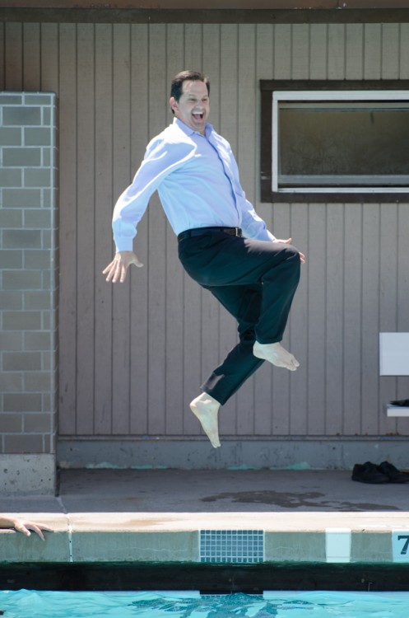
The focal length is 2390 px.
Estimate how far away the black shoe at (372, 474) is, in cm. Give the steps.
Edge pixels: (351, 477), (389, 479)
Actual size across the line of sight ≈ 27.2 cm
Apparent size = √((389 − 351)² + (479 − 477)²) = 38 px
Depth = focal length × actual size ÷ apparent size = 2390 × 27.2 ÷ 38 = 1710.7 cm
